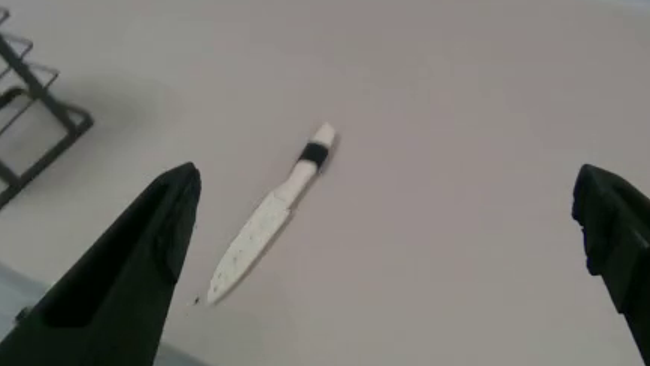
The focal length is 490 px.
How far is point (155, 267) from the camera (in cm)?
9.5
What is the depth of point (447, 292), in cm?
38.8
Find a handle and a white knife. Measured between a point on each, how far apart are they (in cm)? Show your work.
Handle: pixel (316, 152), depth ≈ 44.7 cm
White knife: pixel (273, 213), depth ≈ 41.9 cm
Offset in the image plane ≈ 6.4 cm
Depth offset = 44.7 - 41.9 = 2.8 cm
Distance = √(offset in the image plane² + depth offset²) = √(6.4² + 2.8²) = 7.0 cm
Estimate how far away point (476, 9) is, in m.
0.55
